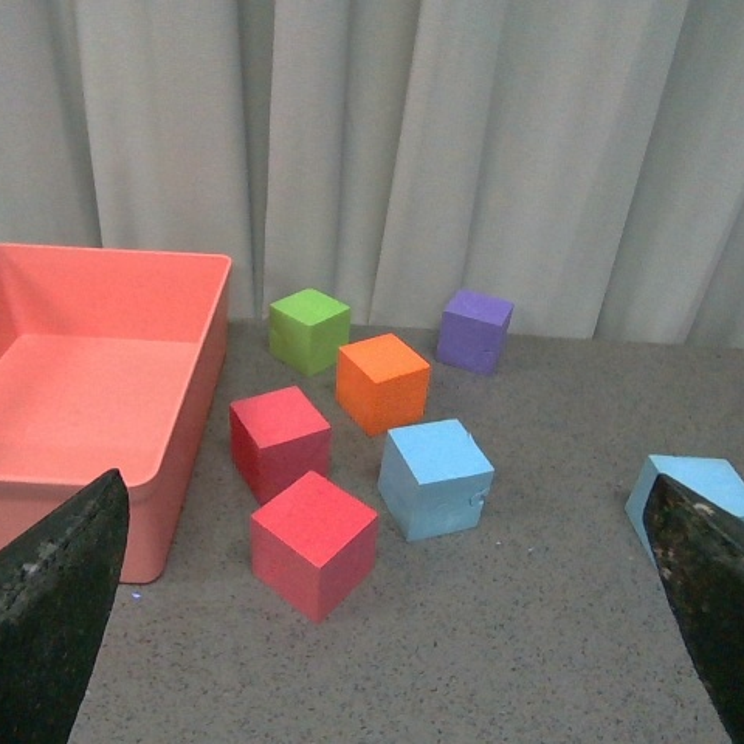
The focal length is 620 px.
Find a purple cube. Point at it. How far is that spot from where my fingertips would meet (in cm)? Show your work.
Where the fingertips would meet: pixel (387, 493), depth ≈ 10.2 cm
Purple cube: pixel (475, 318), depth ≈ 62.9 cm
Forward = object depth − fingertip depth = 62.9 − 10.2 = 52.7 cm
Right of the fingertips ≈ 14.3 cm
Down from the fingertips ≈ -8.2 cm
Straight-line distance = √(forward² + right² + down²) = √(52.7² + 14.3² + (-8.2)²) = 55.2 cm
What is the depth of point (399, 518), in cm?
46.4
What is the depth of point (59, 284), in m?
0.641
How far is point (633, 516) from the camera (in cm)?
48.2
